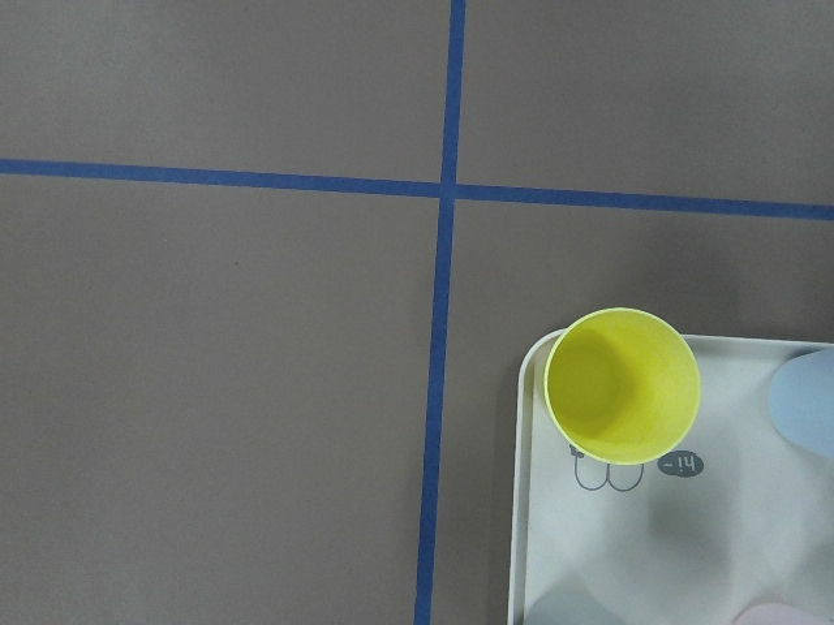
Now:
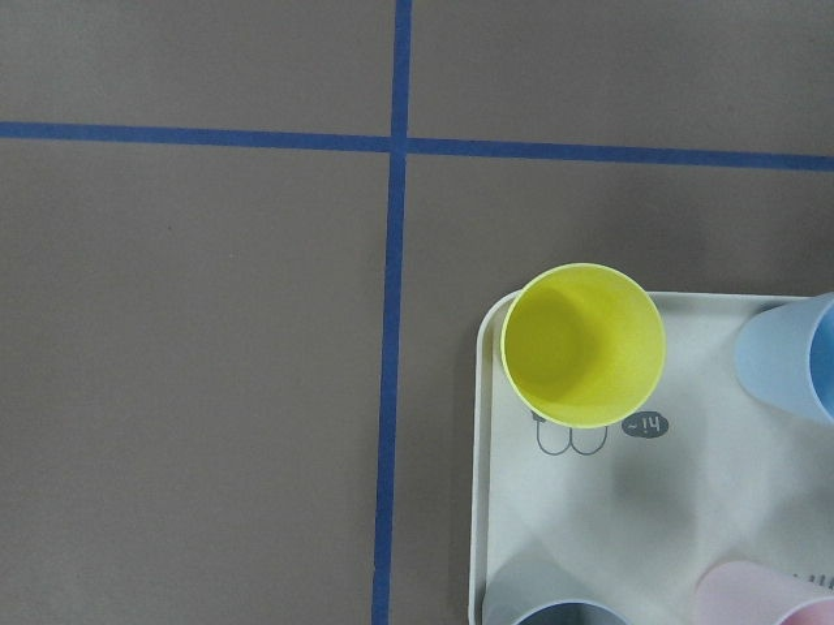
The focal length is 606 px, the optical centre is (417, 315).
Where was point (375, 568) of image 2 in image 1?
[416, 593]
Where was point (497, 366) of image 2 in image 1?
[538, 402]
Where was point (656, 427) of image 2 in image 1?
[691, 467]
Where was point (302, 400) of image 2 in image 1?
[352, 428]
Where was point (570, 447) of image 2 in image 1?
[607, 483]
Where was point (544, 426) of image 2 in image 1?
[582, 461]
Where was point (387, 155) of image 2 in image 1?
[437, 200]
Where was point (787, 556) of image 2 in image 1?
[823, 600]
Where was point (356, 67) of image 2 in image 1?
[411, 119]
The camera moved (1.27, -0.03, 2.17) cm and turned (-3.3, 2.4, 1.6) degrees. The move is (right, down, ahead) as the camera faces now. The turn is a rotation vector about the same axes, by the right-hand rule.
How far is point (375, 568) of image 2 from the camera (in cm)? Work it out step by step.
In image 1: (416, 593)
Lens distortion: small
Without the rotation = (416, 593) rotated by (3.3, -2.4, -1.6) degrees = (398, 552)
Shift in x = 398 - 375 = 23 px
Pixels from centre = 398 - 417 = -19 px
Depth = (focal length * move right - pixels from centre * move ahead) / shift = (606 * 1.27 - (-19) * 2.17) / 23 = (769.62 - (-41.23)) / 23 = 810.85 / 23 = 35.3 cm
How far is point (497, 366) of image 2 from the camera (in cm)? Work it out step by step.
In image 1: (538, 402)
Lens distortion: small
Without the rotation = (538, 402) rotated by (3.3, -2.4, -1.6) degrees = (513, 363)
Shift in x = 513 - 497 = 16 px
Pixels from centre = 513 - 417 = 96 px
Depth = (focal length * move right - pixels from centre * move ahead) / shift = (606 * 1.27 - 96 * 2.17) / 16 = (769.62 - 208.32) / 16 = 561.3 / 16 = 35.1 cm
